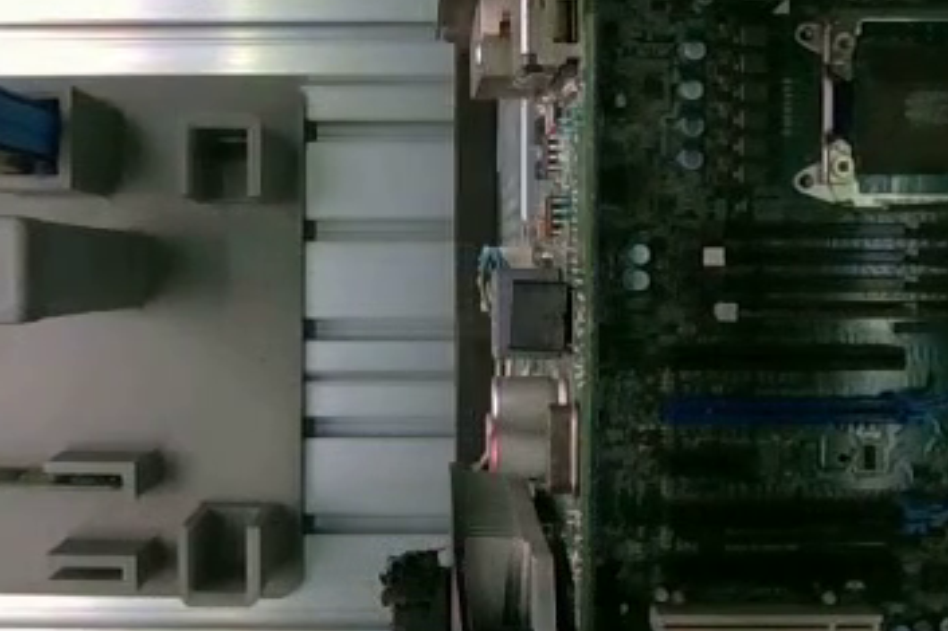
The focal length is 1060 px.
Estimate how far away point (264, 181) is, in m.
0.387
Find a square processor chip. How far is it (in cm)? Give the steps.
Location: (927, 79)
Endpoints: (928, 176), (934, 23)
Size in the image = sqrt((934 - 928)**2 + (176 - 23)**2) = 153 px
Actual size ~ 5.8 cm
Depth = focal length * actual size / size in the image = 1060 * 5.8 / 153 = 40.2 cm
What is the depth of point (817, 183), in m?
0.403
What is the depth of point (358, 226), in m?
0.426
